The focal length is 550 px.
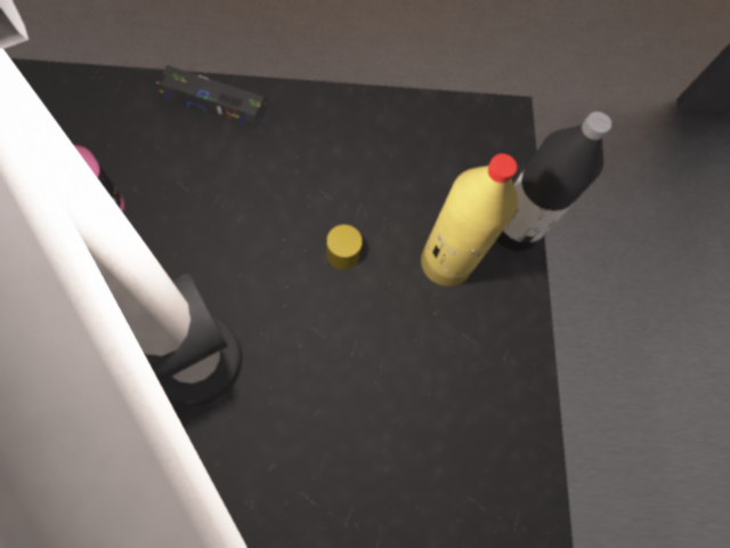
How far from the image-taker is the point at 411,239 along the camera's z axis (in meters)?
0.95

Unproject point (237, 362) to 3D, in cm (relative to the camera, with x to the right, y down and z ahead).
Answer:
(-18.9, 13.2, 82.3)

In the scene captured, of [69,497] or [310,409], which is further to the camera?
[310,409]

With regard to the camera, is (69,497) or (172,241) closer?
(69,497)

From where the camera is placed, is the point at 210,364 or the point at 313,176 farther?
the point at 313,176

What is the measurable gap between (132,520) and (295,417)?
2.073 feet

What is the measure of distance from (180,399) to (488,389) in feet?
1.53

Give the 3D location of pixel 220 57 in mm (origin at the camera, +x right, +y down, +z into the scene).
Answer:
(-545, -817, 2090)

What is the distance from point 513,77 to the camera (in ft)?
7.10

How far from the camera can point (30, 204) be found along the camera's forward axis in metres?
0.22

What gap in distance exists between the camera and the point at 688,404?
1769mm

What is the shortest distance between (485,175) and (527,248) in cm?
32.1

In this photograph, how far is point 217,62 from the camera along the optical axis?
208.2cm

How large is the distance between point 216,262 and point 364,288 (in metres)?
0.25

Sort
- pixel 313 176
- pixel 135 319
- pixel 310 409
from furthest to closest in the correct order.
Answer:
pixel 313 176, pixel 310 409, pixel 135 319

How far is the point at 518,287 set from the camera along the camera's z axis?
3.064ft

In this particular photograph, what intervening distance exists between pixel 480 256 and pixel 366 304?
0.669 ft

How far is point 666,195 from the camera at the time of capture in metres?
2.03

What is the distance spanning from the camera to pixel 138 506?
21.6 centimetres

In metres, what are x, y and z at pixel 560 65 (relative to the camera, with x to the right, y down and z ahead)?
(0.779, -0.829, 2.203)

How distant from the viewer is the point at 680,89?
220.7cm

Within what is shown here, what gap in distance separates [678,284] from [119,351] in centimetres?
205.6

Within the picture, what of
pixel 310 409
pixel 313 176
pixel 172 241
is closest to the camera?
pixel 310 409
